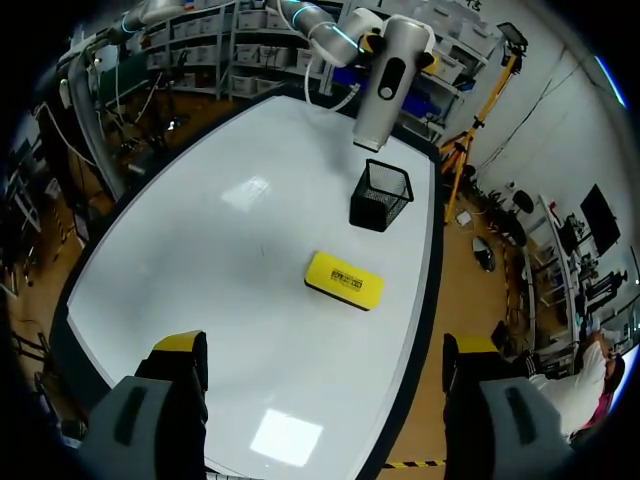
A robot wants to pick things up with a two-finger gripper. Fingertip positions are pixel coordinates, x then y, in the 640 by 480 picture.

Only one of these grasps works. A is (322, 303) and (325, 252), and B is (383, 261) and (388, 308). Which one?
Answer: A

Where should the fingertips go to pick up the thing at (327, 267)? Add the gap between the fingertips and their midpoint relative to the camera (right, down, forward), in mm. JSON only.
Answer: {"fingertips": [[327, 308], [355, 262]], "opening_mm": 89, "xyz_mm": [26, 58, 307]}

